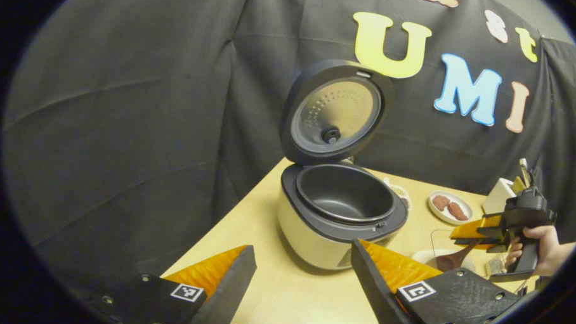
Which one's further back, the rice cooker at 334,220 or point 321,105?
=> point 321,105
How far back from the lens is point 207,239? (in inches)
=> approximately 16.1 in
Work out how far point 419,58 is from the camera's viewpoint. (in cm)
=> approximately 62.7 cm
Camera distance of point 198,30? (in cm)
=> approximately 57.6 cm
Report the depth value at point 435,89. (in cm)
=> approximately 66.5 cm
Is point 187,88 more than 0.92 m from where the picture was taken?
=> nope
